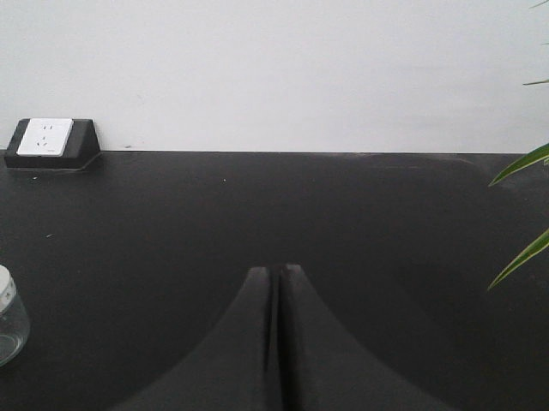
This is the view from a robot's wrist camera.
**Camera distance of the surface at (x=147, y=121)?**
33.8 inches

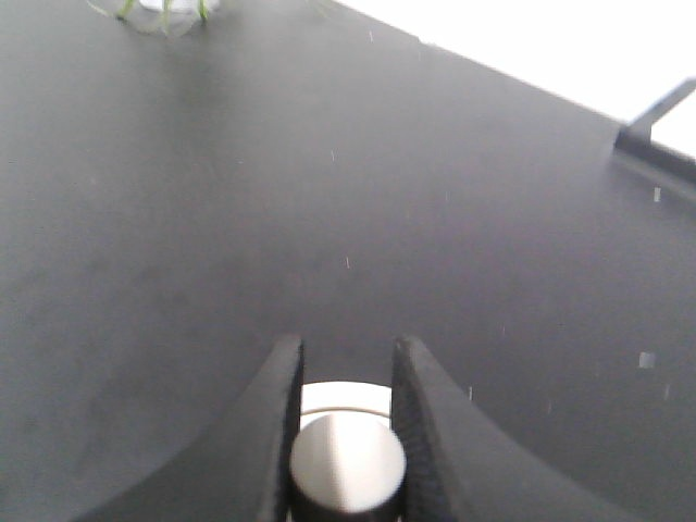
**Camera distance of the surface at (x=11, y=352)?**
10.9 inches

